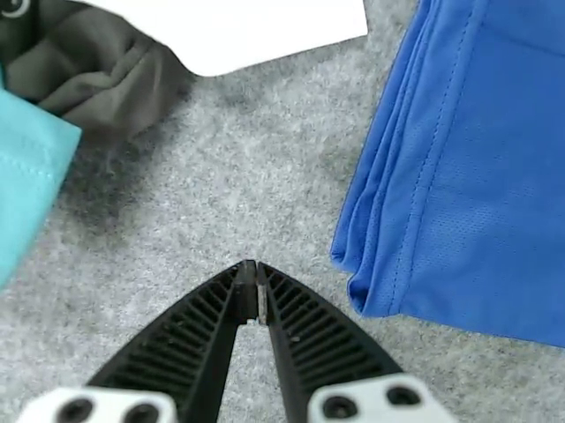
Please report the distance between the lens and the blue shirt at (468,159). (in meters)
0.16 m.
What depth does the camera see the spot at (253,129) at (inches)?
6 in.
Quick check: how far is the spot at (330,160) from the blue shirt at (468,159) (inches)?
2 in.
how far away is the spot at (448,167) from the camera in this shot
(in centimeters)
16 cm.
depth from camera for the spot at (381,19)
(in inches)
6 in.
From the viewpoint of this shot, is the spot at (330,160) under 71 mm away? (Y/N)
N.
